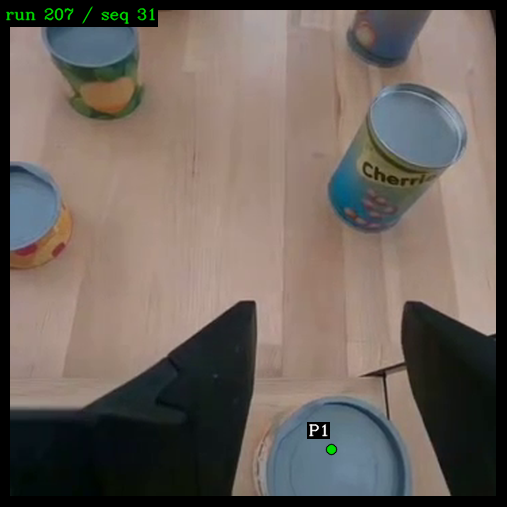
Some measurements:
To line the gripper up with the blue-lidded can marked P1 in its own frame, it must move 93 millimetres down.
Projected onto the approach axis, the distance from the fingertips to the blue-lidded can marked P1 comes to 54 millimetres.
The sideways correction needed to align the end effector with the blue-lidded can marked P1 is 8 millimetres right.
